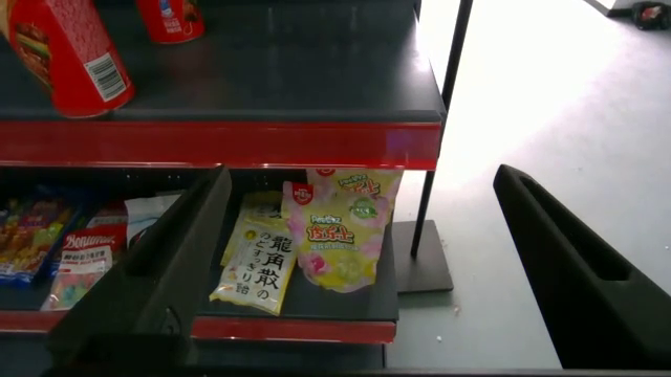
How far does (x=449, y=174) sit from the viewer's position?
4.953 feet

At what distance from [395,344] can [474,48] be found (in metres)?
1.89

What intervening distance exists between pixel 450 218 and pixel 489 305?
35.5 cm

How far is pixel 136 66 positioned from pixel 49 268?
53.8cm

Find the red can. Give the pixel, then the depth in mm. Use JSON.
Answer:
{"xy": [68, 58], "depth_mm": 258}

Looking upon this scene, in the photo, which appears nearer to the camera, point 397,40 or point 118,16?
point 397,40

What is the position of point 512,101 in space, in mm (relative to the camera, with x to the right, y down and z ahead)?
(952, -475, 1822)

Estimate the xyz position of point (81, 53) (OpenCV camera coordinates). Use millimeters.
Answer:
(-193, -105, 263)

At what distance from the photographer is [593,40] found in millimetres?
2176

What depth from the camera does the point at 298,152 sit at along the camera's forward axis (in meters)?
0.29

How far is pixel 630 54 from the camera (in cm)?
206.3

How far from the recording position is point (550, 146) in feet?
5.28

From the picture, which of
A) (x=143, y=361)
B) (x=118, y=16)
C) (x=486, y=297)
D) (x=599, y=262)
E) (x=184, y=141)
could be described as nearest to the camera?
(x=143, y=361)

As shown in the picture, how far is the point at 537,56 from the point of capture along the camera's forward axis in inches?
82.09

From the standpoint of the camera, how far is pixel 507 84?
6.282 ft

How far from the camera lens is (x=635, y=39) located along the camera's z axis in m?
2.17

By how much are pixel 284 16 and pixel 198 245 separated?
17.17 inches

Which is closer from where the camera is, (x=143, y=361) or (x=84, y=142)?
(x=143, y=361)
